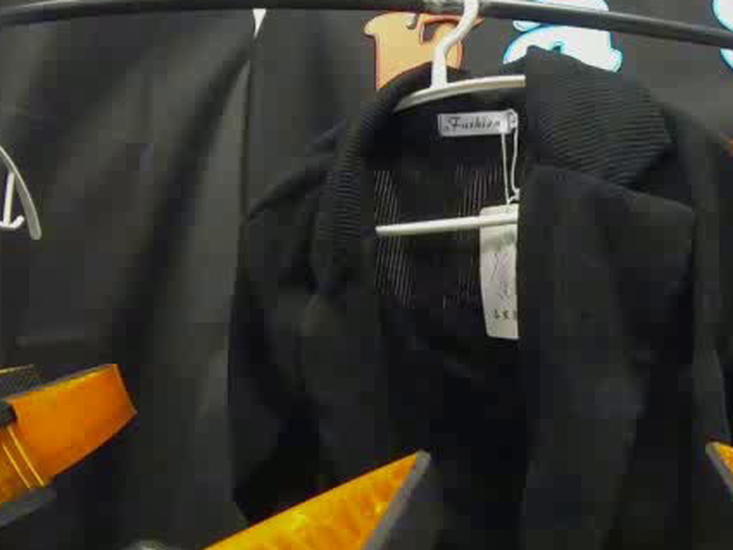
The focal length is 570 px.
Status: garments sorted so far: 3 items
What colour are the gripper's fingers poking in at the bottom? Orange-yellow with dark grey edges
Camera-to-surface at column 557, row 168 range? 10.8 inches
camera to the black rail at column 416, row 2 distance pls 14.6 inches
The surface at column 642, row 71 is how far from the black rail at column 416, row 2? 31.3 inches
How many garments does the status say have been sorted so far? The status says 3 items have been sorted so far.
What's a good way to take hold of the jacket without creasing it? Lift it by the hanger's hook
Work out how far the surface at column 433, row 350 is from the camera's viewpoint. 14.9 inches
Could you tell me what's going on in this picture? A dark jacket with a paper tag hangs from a rail in front of a dark fabric backdrop with bits of colourful lettering. Part of another hanger shows at the left edge, and gripper fingers reach in from the bottom.
